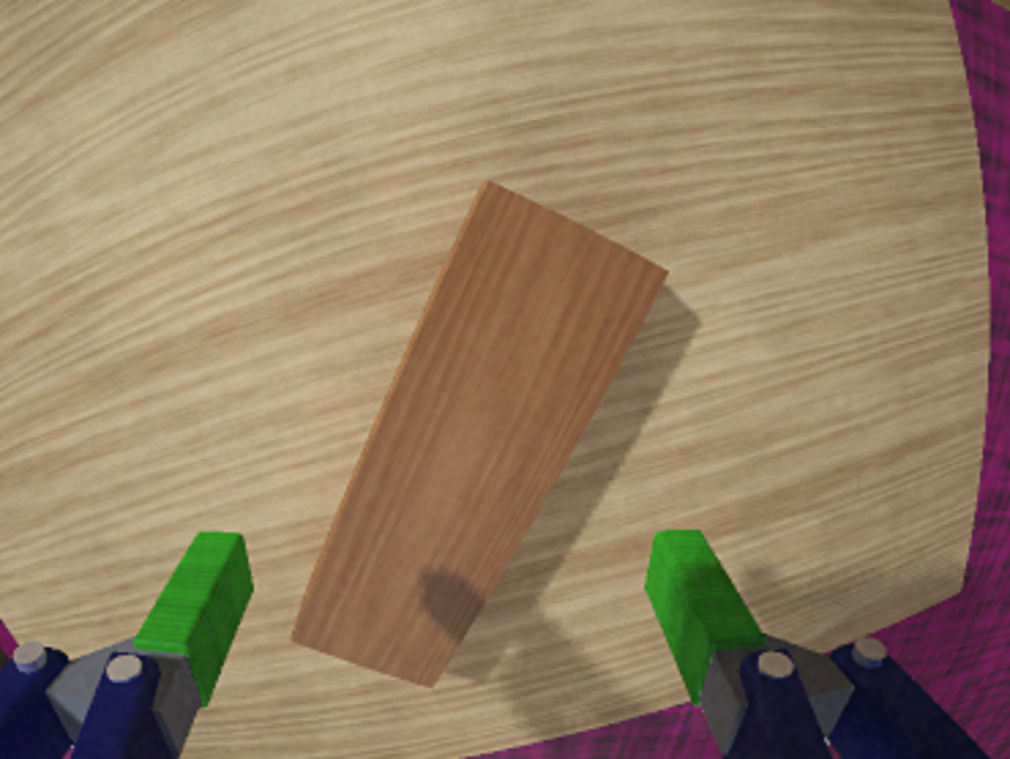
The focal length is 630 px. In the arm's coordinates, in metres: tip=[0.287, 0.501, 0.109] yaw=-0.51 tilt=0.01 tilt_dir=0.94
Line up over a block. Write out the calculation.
Block: pixel (473, 432)
Going straight down, the gripper lands at: (448, 444)
Error right in the image ≈ 0.007 m
Error up in the image ≈ 0.003 m
Image right, in the arm's axes = (cos(yaw), sin(yaw)) = (cos(-0.51), sin(-0.51)) = (0.873, -0.488)
Image up, in the arm's axes = (-sin(yaw), cos(yaw)) = (0.488, 0.873)
Move = error right × image right + error up × image up = 0.007 × (0.873, -0.488) + 0.003 × (0.488, 0.873) = (0.008, -0.001) m
New position = tip + move = (0.287, 0.501) + (0.008, -0.001) = (0.295, 0.500) m
Length of the move = √(0.008² + (-0.001)²) = 0.008 m
Lined up to begin with (within 0.02 m)? 0.008 < 0.02, so yes
